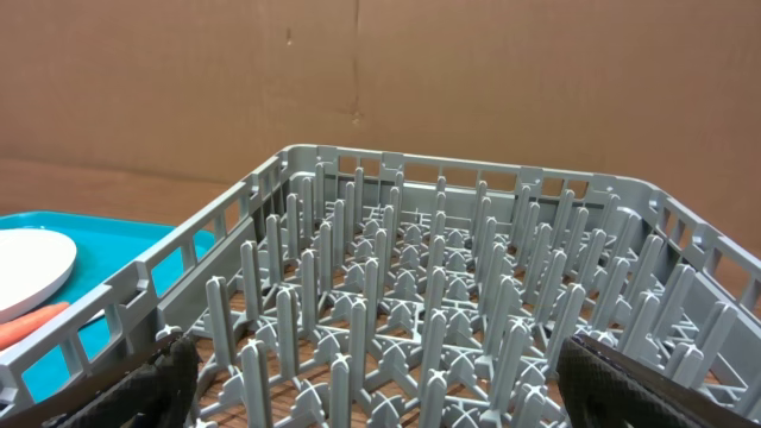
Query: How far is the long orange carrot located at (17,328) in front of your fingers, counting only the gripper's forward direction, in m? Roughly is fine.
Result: around 0.17 metres
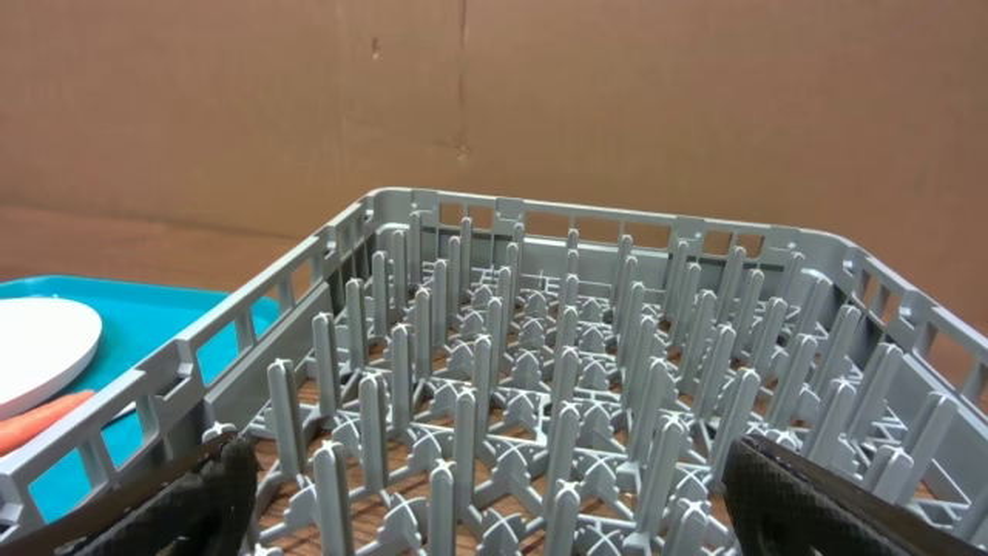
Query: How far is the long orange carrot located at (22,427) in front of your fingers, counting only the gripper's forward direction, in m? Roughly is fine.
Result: around 0.17 metres
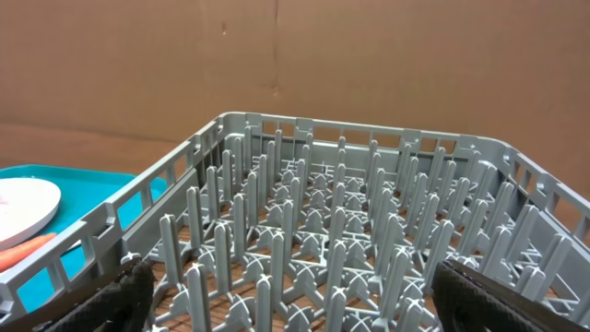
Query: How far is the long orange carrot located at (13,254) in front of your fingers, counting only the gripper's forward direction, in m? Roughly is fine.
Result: around 0.17 metres
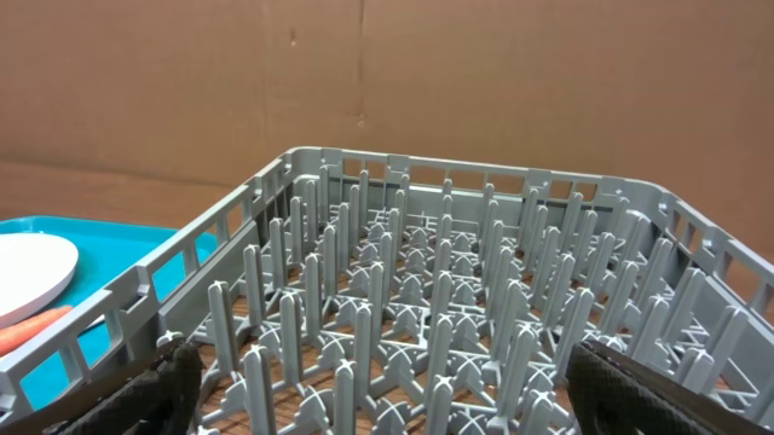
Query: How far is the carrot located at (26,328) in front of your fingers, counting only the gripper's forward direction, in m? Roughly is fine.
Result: around 0.18 metres
